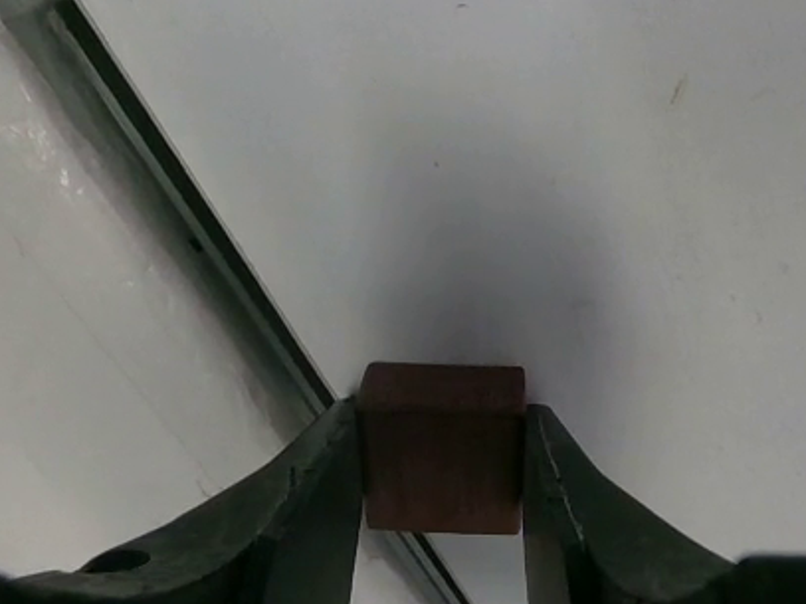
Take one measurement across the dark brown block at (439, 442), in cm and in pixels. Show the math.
Physical size ~ 3.2 cm
Edges: (437, 530), (442, 366)
Size in pixels = sqrt((442 - 437)**2 + (530 - 366)**2) = 164 px
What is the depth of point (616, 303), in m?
0.136
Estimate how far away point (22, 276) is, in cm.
13.2
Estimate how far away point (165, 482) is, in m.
0.154
